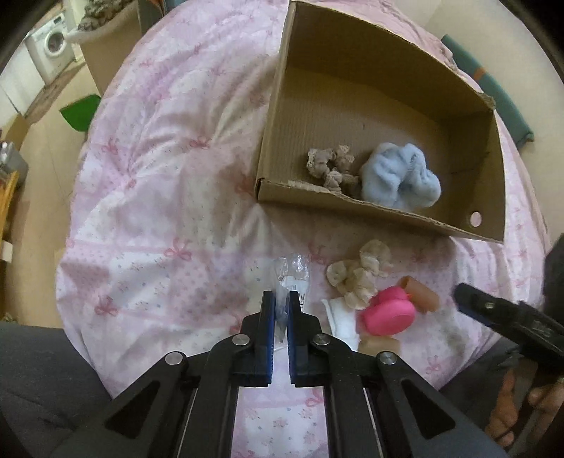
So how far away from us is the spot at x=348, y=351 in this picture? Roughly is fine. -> Maybe 7cm.
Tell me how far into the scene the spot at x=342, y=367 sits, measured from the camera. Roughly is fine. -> It's roughly 6cm from the lens.
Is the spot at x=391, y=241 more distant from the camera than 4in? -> Yes
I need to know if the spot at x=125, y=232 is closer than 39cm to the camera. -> Yes
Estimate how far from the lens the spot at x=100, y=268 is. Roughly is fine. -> Its depth is about 14cm.
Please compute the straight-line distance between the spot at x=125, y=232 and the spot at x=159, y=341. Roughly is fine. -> I get 10cm.
